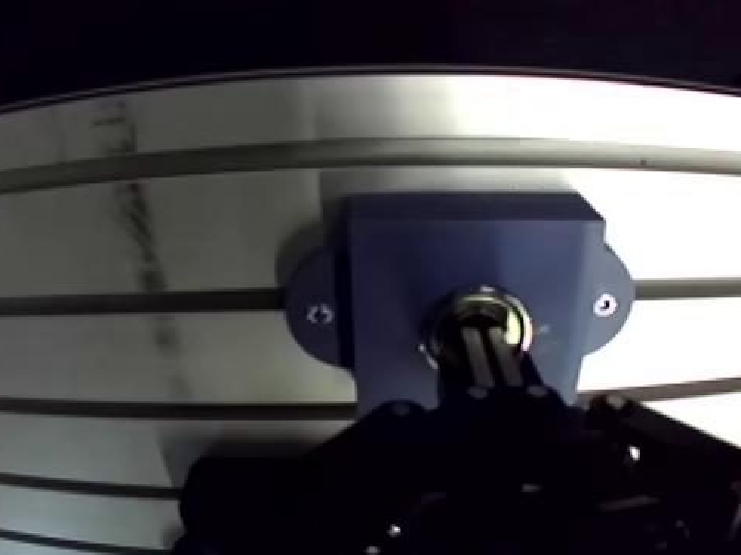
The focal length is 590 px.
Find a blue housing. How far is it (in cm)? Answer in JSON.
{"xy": [403, 262], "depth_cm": 16.6}
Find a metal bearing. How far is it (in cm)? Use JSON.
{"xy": [465, 308], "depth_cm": 17.0}
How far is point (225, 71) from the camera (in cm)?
16.4
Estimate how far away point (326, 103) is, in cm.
16.7
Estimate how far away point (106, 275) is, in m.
0.193
